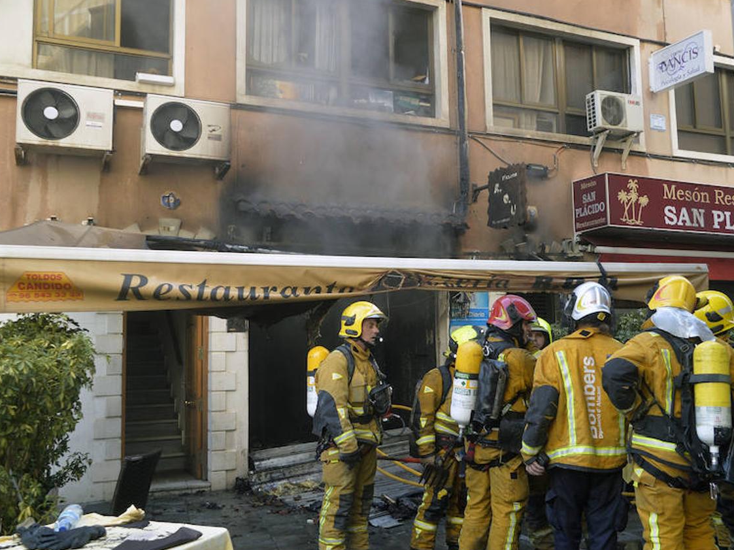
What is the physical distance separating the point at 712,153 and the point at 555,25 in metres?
3.79

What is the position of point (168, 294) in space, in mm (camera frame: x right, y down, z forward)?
(-1292, 130, 4354)

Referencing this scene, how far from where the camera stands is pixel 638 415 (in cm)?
401

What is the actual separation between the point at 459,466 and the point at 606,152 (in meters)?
7.32

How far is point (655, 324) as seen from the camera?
4138 mm

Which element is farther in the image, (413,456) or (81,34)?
(81,34)

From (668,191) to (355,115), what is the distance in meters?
5.12

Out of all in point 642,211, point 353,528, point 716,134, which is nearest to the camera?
point 353,528

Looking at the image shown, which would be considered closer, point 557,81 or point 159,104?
point 159,104

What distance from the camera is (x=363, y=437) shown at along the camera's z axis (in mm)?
5391

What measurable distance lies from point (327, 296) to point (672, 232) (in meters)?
7.64

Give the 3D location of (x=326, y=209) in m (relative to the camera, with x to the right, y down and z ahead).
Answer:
(-0.52, -0.85, 8.61)

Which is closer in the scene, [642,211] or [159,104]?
[159,104]

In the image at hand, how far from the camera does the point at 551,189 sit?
35.0 ft

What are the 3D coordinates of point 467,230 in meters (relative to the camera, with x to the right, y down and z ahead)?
(1.51, -0.67, 9.99)

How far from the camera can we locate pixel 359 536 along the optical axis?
18.0 feet

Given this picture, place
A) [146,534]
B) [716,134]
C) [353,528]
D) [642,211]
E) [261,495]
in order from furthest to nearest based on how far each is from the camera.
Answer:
[716,134]
[642,211]
[261,495]
[353,528]
[146,534]

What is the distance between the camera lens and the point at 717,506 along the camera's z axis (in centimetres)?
496

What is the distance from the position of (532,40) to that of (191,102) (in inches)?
238

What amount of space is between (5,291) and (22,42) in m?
5.26

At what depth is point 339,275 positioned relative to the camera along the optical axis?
4.85 meters

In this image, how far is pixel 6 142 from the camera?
776 cm

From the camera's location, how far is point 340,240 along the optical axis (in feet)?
30.2
